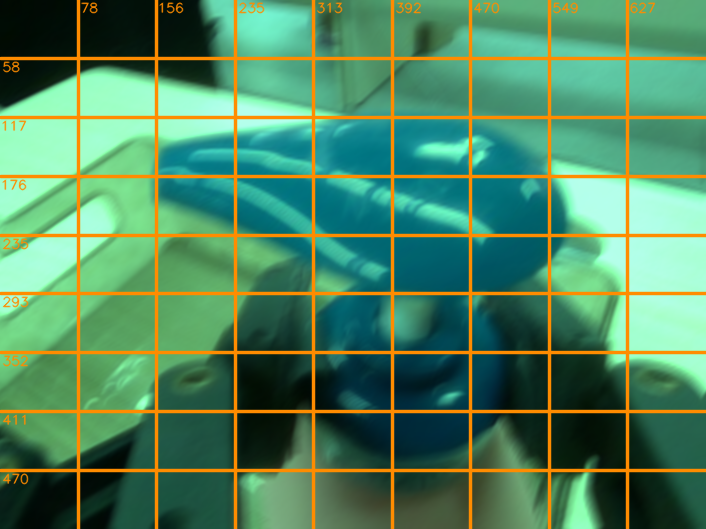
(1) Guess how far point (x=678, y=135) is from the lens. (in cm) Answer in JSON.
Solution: {"estimate_cm": 149.0}
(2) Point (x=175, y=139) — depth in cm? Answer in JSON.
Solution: {"estimate_cm": 42.3}
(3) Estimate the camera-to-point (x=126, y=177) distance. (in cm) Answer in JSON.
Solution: {"estimate_cm": 27.2}
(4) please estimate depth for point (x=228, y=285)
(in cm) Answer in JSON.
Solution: {"estimate_cm": 29.0}
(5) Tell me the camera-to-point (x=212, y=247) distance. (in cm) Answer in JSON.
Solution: {"estimate_cm": 31.2}
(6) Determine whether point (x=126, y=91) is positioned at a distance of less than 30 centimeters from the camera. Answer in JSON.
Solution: {"estimate": false}
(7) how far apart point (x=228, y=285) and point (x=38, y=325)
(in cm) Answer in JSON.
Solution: {"estimate_cm": 10.2}
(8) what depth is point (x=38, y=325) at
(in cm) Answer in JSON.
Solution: {"estimate_cm": 25.4}
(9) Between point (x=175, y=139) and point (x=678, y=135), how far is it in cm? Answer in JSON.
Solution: {"estimate_cm": 161.2}
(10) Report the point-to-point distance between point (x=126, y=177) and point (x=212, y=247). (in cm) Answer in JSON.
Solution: {"estimate_cm": 6.7}
